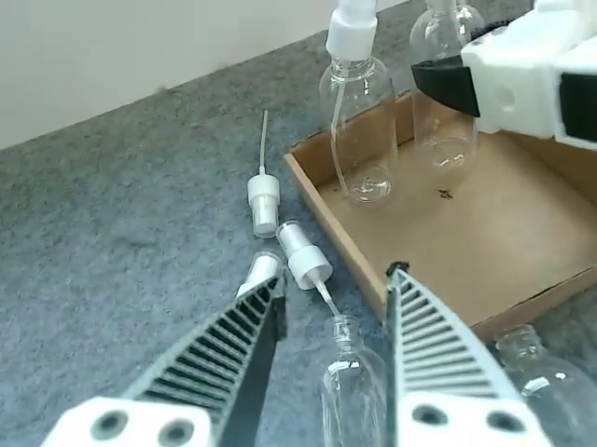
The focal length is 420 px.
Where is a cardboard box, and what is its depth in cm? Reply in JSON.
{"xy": [505, 250], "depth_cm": 24.3}
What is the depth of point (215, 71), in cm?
42.8
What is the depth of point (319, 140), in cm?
27.7
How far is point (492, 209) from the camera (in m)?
0.261
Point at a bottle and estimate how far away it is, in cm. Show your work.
Pixel: (355, 84)
Edge pixels: (320, 102), (394, 99)
Apparent size = sqrt((394 - 320)**2 + (102 - 99)**2) = 74 px
Real size ~ 4.1 cm
Depth = focal length * real size / apparent size = 420 * 4.1 / 74 = 23.3 cm
